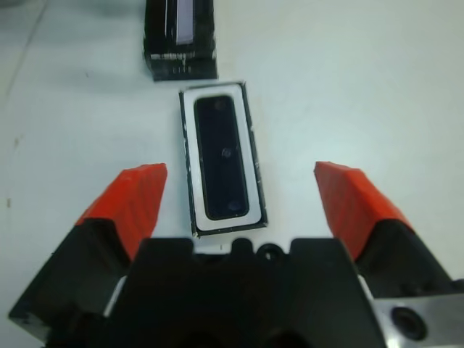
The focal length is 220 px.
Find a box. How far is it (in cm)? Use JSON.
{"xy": [190, 167], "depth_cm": 14.4}
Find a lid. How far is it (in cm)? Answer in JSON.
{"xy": [180, 40], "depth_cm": 15.6}
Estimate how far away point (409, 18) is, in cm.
20.1
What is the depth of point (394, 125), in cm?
17.7
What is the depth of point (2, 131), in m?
0.162
